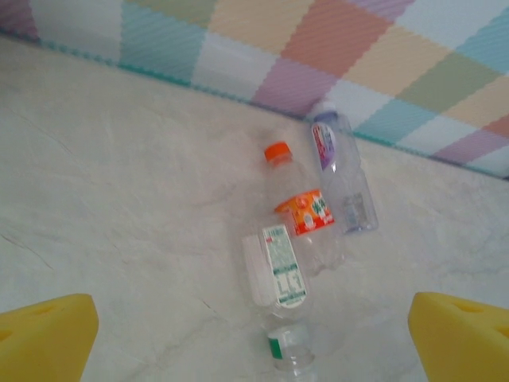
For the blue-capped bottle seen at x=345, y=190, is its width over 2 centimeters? Yes.
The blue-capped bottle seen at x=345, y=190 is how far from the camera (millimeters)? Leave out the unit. 383
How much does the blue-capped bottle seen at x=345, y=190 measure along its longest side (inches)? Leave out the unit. 7.2
